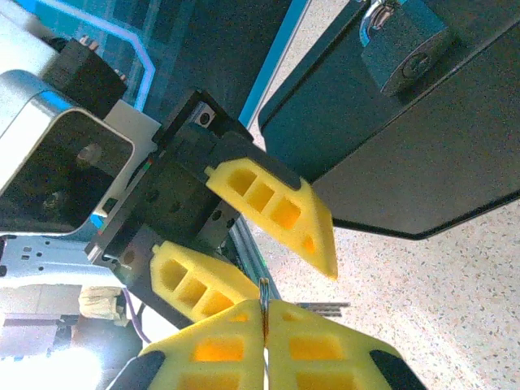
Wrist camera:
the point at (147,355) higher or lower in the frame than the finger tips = lower
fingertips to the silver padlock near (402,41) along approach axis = 7.4 cm
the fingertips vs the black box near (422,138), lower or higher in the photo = lower
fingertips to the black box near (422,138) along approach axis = 8.4 cm
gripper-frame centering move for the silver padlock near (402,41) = 5.5 cm to the right and 7.3 cm up
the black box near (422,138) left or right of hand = right
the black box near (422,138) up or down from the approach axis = up
